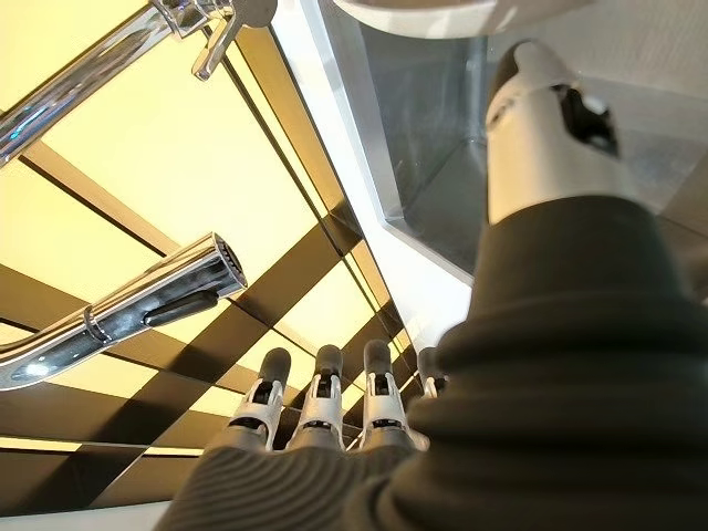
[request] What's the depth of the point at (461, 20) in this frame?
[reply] 11.2 cm
